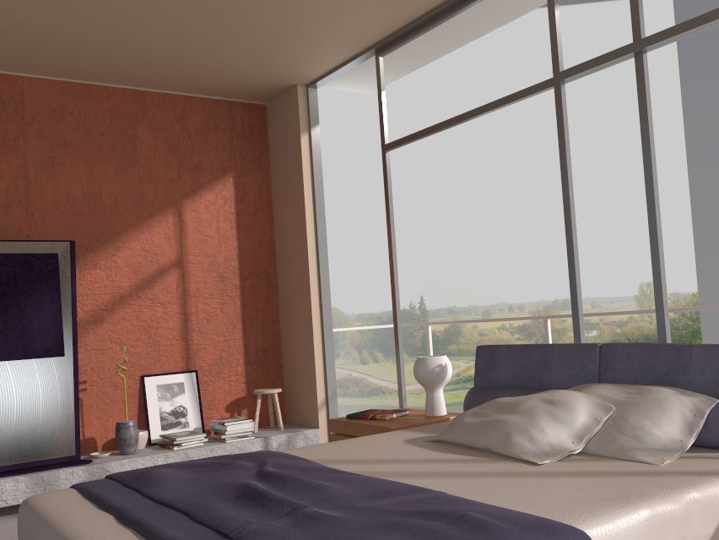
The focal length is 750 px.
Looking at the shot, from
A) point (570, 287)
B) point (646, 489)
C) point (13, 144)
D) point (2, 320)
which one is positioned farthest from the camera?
point (13, 144)

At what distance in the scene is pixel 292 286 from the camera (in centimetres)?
650

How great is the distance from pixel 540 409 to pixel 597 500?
0.85 m

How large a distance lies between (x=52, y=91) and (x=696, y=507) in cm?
536

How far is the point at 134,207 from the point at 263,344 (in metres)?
1.59

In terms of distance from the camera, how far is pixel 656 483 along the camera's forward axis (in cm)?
229

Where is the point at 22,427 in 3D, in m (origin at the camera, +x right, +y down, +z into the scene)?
(-2.26, 1.05, 5.05)

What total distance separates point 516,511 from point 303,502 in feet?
2.09

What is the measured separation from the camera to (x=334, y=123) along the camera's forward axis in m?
23.6

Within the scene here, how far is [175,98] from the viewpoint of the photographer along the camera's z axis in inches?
251

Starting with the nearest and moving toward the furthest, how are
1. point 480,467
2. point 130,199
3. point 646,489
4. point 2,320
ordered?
1. point 646,489
2. point 480,467
3. point 2,320
4. point 130,199

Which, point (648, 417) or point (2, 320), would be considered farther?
point (2, 320)

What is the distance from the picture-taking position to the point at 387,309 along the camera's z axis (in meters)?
23.1

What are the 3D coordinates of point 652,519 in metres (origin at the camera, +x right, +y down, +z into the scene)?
(0.82, 0.70, 2.07)

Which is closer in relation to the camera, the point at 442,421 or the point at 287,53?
the point at 442,421

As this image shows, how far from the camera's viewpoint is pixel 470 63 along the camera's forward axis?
23.3 m

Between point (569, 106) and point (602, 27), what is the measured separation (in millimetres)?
2612

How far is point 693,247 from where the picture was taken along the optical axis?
22.2 meters

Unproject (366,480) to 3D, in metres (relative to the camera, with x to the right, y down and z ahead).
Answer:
(0.02, 0.72, 2.55)

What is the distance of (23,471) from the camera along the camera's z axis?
5.05 m

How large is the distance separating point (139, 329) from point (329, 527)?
440 centimetres

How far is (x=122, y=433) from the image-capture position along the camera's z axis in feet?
17.9
